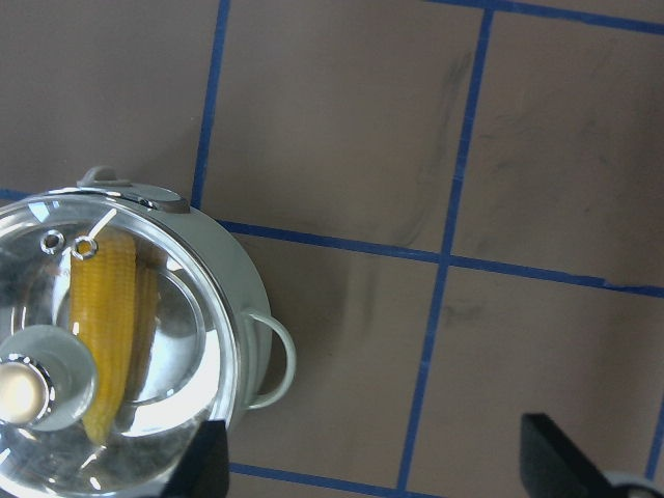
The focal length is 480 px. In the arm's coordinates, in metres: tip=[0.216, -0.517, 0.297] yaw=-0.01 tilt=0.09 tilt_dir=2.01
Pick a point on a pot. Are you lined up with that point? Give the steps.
Pot: at (240, 302)
Going straight down, the gripper lands at: (360, 305)
Offset right in the image ≈ -0.089 m
Offset up in the image ≈ 0.017 m
Image right, in the arm's axes = (cos(yaw), sin(yaw)) = (cos(-0.01), sin(-0.01)) = (1.000, -0.010)
Image up, in the arm's axes = (-sin(yaw), cos(yaw)) = (0.010, 1.000)
Move = offset right × image right + offset up × image up = -0.089 × (1.000, -0.010) + 0.017 × (0.010, 1.000) = (-0.089, 0.018) m
New position = tip + move = (0.216, -0.517) + (-0.089, 0.018) = (0.127, -0.499) m
Distance to move = √((-0.089)² + 0.018²) = 0.091 m
Lined up (within 0.02 m)? 0.091 ≥ 0.02, so no
